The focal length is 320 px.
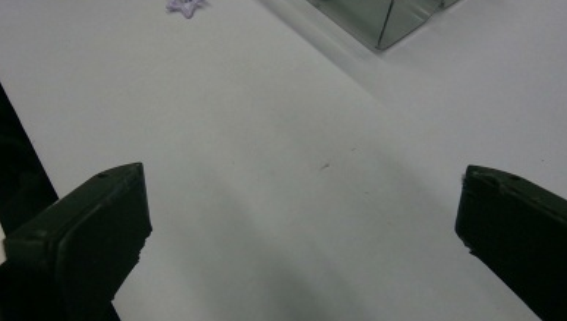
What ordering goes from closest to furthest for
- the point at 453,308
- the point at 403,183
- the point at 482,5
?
the point at 453,308
the point at 403,183
the point at 482,5

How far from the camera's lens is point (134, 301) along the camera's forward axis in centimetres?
14.6

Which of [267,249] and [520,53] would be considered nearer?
[267,249]

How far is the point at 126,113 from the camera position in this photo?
0.190 meters

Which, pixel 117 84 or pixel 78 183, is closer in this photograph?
pixel 78 183

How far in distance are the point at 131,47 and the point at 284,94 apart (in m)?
0.113

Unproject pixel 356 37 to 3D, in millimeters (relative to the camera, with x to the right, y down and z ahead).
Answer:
(49, -82, 211)

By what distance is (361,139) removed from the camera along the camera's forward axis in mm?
180

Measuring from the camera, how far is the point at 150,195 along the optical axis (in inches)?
6.60

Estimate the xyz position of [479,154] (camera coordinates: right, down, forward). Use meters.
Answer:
(0.106, -0.003, 0.175)

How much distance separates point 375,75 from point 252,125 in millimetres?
83

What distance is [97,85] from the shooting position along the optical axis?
20.0 centimetres

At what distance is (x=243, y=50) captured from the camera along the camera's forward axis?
210mm

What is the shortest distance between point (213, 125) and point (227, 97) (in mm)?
21

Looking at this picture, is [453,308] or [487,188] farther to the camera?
[453,308]

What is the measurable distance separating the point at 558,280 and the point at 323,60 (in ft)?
0.543

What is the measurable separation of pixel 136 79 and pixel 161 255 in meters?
0.114

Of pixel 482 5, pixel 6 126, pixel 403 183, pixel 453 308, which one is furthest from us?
pixel 482 5

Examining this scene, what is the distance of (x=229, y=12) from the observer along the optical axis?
226 millimetres

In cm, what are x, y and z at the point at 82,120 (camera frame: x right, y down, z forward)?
(-12.2, -2.4, 18.8)

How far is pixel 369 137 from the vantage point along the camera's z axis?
180mm

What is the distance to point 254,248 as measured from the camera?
0.155 m

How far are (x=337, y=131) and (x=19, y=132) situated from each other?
0.634 feet
